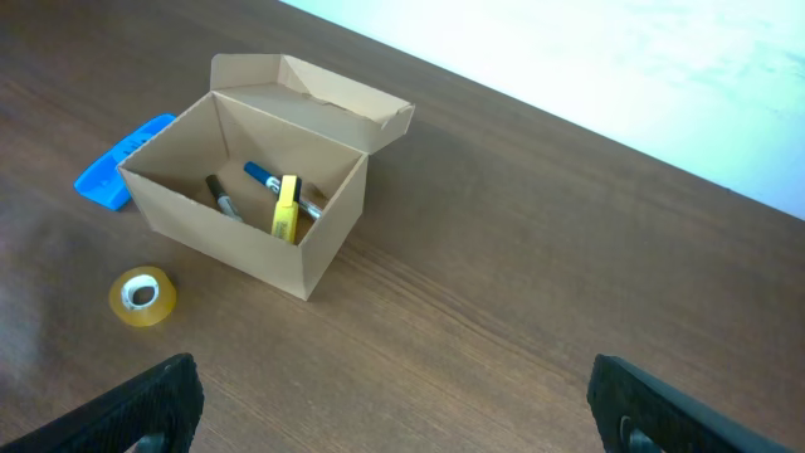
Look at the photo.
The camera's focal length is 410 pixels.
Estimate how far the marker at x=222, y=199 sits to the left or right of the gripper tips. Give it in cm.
left: 20.7cm

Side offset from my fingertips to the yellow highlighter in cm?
left: 12.6cm

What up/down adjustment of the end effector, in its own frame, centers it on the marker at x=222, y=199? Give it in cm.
down: 9.7cm

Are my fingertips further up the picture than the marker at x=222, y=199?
no

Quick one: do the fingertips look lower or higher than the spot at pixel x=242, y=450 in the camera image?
higher

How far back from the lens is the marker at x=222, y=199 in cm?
47.0cm

